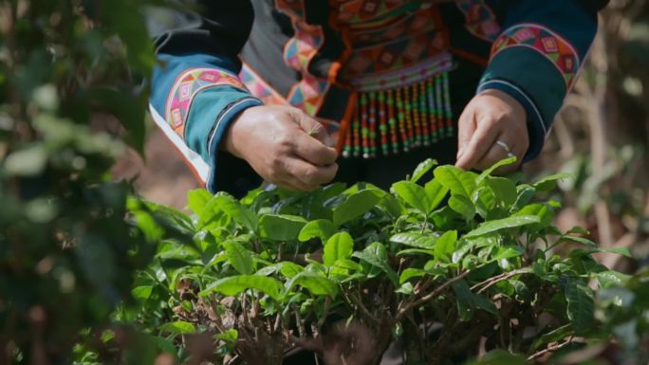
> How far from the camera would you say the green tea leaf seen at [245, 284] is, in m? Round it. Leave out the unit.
1.77
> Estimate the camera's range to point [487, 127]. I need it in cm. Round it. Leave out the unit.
206
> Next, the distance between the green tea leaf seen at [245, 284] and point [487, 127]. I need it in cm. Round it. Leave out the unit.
44
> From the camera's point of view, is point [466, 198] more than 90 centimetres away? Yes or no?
Yes
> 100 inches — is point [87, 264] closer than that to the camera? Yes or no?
Yes
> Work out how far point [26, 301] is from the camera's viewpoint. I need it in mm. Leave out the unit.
1477
